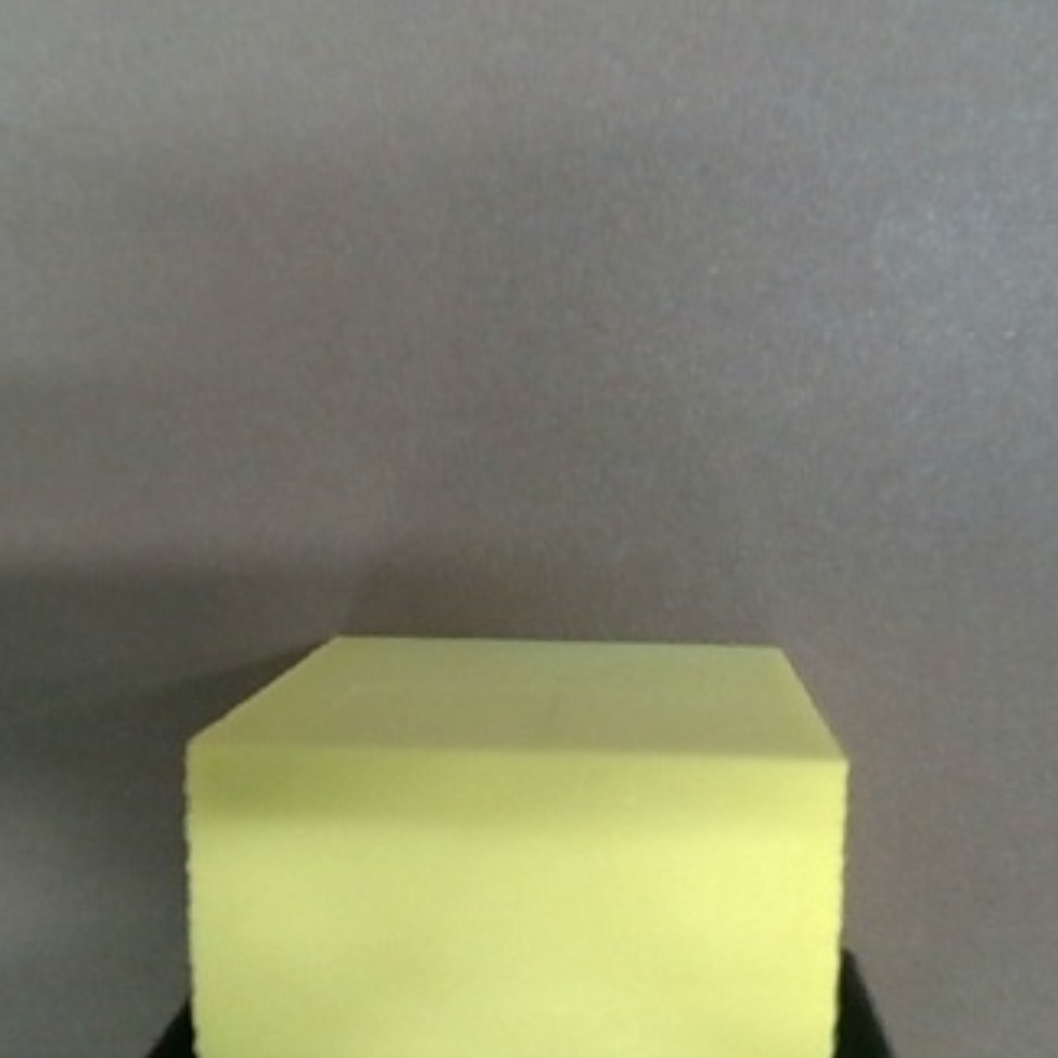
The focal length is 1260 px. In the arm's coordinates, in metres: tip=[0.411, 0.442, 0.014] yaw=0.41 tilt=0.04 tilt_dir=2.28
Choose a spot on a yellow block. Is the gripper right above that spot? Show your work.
Yellow block: pixel (519, 883)
Where the gripper would land: (533, 1004)
Error right in the image ≈ 0.002 m
Error up in the image ≈ 0.032 m
Image right, in the arm's axes = (cos(yaw), sin(yaw)) = (cos(0.41), sin(0.41)) = (0.917, 0.399)
Image up, in the arm's axes = (-sin(yaw), cos(yaw)) = (-0.399, 0.917)
Move = error right · image right + error up · image up = 0.002 · (0.917, 0.399) + 0.032 · (-0.399, 0.917) = (-0.011, 0.030) m
New position = tip + move = (0.411, 0.442) + (-0.011, 0.030) = (0.400, 0.472) m
Distance to move = √((-0.011)² + 0.030²) = 0.032 m
Lined up (within 0.02 m)? 0.032 ≥ 0.02, so no
